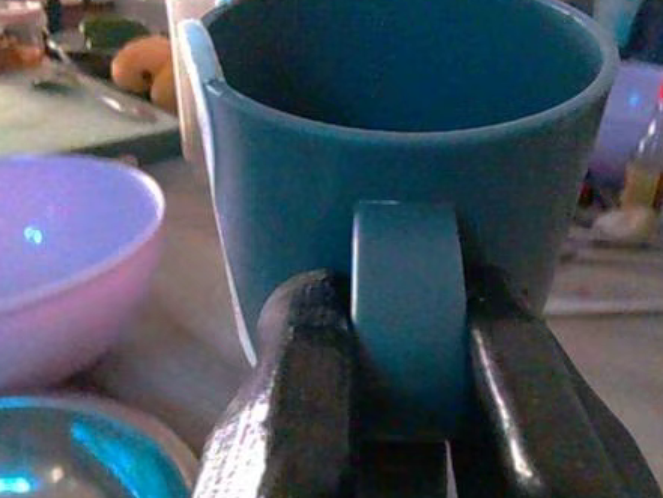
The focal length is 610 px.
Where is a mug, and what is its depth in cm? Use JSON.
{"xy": [391, 97], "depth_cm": 15.5}
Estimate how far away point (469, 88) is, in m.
0.15
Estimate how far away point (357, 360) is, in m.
0.07
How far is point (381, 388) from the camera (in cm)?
7.0
